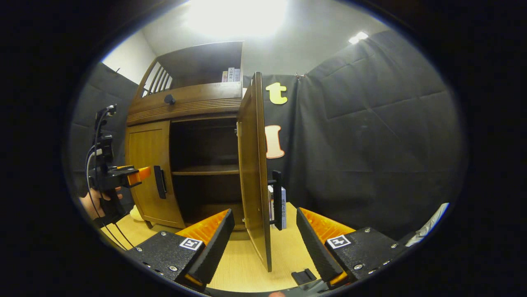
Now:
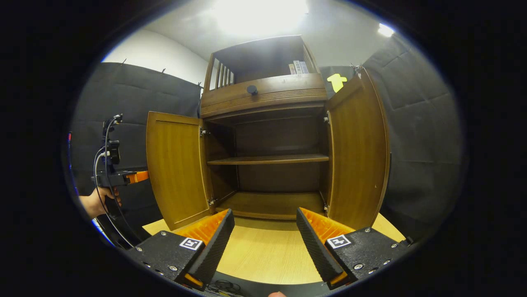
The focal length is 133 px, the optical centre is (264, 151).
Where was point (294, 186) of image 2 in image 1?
[218, 196]
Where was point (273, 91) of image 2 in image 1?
[193, 100]
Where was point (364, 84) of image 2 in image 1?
[252, 95]
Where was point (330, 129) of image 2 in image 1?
[238, 140]
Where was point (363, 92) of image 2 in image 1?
[252, 102]
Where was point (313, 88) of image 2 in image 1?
[230, 98]
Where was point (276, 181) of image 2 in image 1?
[200, 191]
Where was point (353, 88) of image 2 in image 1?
[247, 98]
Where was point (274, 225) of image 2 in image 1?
hidden
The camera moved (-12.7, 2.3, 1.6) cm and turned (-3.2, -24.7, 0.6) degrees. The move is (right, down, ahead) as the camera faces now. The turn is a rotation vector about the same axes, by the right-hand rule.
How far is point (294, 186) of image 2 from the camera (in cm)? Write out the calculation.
Same point in image 1: (218, 196)
Lens distortion: too large to triangulate
Depth by eye ≈ 80.1 cm
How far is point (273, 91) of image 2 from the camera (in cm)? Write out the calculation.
Same point in image 1: (193, 100)
Lens distortion: too large to triangulate
Depth by eye ≈ 46.4 cm
